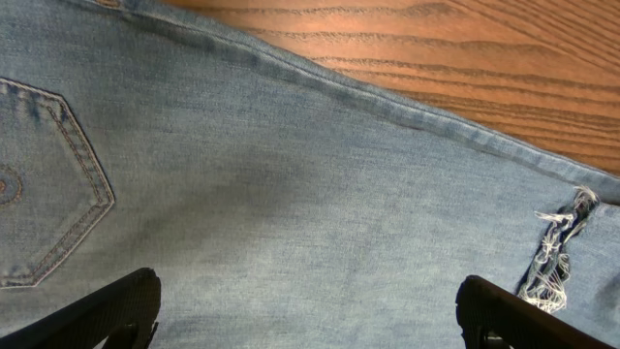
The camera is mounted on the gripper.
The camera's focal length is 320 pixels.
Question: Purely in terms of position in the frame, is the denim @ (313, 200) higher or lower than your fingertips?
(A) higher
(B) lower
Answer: A

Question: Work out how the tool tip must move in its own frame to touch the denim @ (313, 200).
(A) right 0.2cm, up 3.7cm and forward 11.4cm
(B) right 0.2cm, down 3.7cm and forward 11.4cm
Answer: B

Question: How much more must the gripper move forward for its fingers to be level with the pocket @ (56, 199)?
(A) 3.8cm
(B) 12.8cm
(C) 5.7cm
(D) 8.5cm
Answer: D

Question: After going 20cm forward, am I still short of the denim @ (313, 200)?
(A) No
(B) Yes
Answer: A

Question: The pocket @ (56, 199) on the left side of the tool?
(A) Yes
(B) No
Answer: A

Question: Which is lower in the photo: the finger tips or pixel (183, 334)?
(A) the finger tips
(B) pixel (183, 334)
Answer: B

